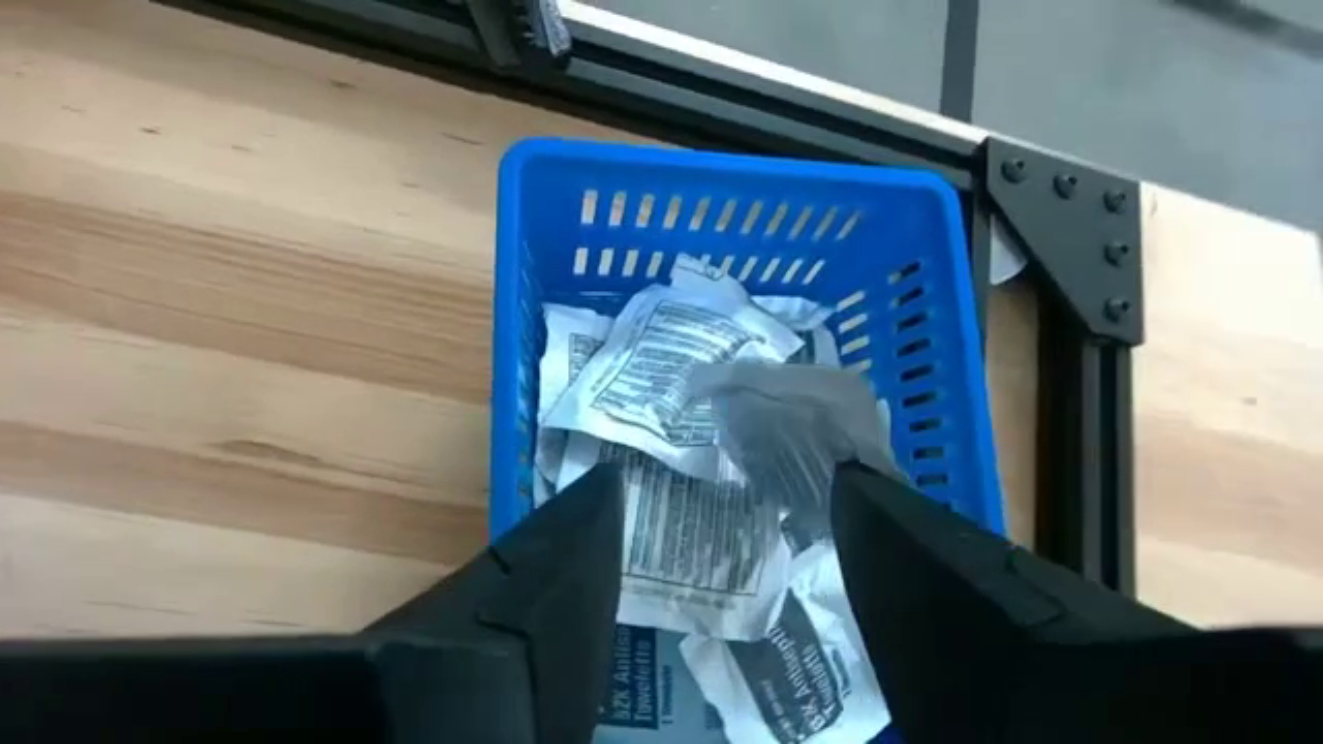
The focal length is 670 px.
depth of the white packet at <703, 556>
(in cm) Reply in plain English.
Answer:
Maybe 14.7 centimetres.
